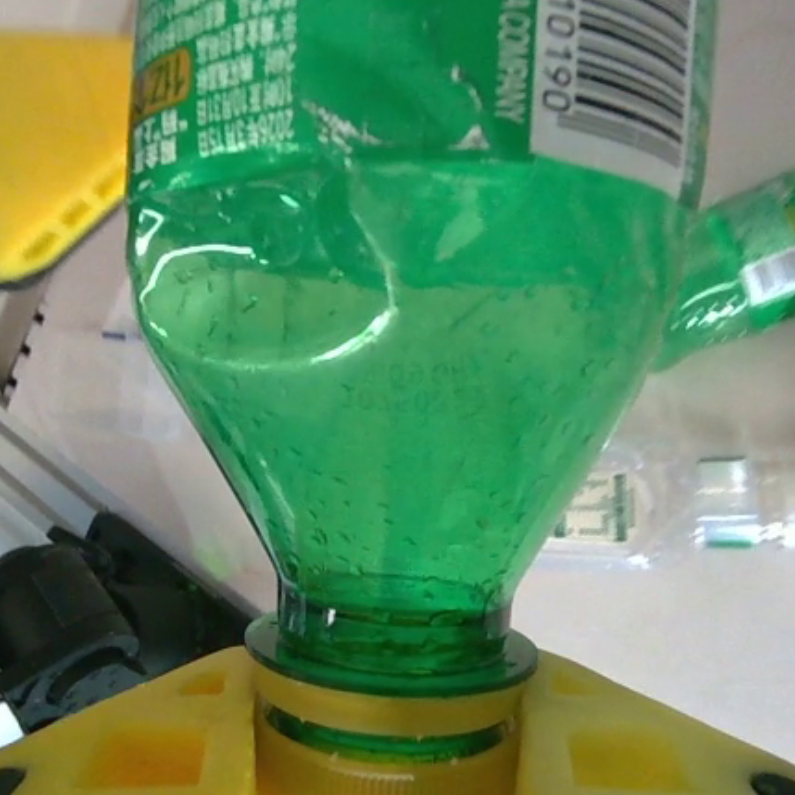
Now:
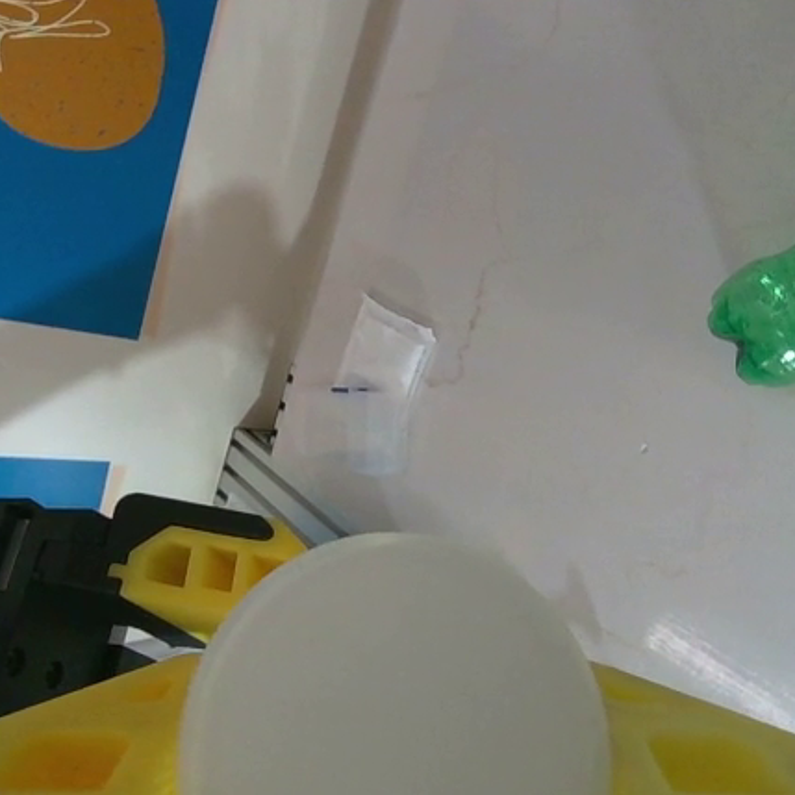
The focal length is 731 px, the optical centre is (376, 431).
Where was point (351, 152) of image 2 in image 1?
hidden
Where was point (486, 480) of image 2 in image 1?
hidden
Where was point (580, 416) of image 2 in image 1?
hidden
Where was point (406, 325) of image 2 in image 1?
hidden
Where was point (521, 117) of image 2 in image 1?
hidden
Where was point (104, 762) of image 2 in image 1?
on the gripper
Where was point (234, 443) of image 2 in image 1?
out of view
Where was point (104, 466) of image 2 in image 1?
out of view
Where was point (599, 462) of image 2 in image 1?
hidden
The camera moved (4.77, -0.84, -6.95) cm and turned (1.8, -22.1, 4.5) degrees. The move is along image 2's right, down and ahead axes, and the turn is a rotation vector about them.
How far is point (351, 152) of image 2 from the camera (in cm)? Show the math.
Match in image 1: hidden, so can't triangulate
Depth by eye ≈ 67.2 cm
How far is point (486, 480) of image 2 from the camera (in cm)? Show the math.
Match in image 1: hidden, so can't triangulate
Depth by eye ≈ 51.0 cm
